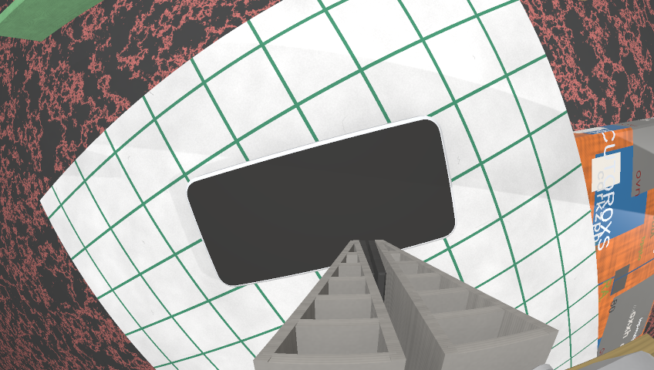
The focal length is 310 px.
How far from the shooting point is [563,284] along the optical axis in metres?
0.195

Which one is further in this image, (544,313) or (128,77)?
(128,77)

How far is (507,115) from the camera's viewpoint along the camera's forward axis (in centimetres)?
16.8

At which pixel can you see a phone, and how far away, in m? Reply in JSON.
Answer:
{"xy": [325, 201], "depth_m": 0.174}

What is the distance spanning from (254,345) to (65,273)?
1714 mm

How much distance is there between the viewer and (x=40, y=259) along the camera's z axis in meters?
1.214

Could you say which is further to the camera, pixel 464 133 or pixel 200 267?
pixel 200 267

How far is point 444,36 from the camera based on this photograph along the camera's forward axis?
0.520 feet

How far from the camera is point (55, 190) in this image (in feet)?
0.611

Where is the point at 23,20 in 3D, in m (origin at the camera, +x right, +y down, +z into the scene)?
(-1.225, -0.664, 0.708)

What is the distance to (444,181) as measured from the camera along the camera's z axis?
0.170 meters

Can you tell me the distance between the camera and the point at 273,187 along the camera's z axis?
6.80 inches

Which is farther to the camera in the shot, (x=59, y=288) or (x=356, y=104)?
(x=59, y=288)

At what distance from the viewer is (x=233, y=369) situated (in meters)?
0.217

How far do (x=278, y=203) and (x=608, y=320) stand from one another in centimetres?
34.3

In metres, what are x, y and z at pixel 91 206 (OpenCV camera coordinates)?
(-0.176, 0.016, 0.188)

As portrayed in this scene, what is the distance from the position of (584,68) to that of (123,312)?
1568mm

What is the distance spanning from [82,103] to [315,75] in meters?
1.374
